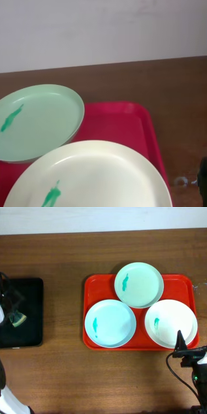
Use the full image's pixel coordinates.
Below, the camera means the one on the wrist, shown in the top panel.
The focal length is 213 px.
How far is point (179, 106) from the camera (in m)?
0.406
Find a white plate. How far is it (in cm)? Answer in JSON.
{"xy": [104, 167], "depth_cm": 29.2}
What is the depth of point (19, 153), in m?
0.335
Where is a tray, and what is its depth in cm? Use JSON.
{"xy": [113, 121], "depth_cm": 38.5}
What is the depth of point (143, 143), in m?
0.331
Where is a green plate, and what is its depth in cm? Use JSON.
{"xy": [32, 122], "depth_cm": 39.4}
